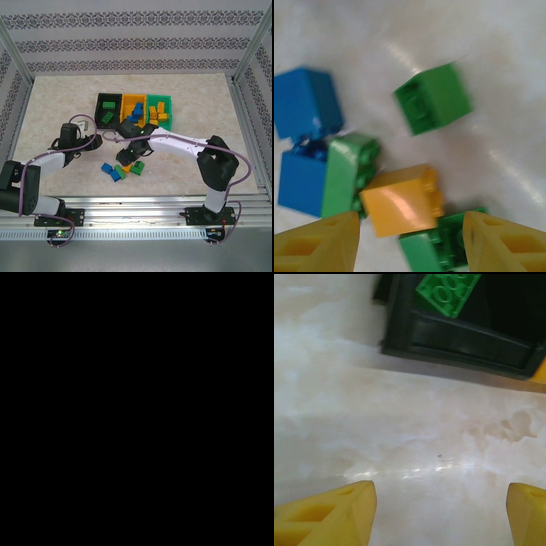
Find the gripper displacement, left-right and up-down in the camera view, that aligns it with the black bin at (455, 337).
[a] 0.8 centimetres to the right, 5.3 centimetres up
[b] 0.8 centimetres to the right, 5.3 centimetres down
a
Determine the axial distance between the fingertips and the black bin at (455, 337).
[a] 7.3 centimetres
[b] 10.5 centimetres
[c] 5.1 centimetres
a
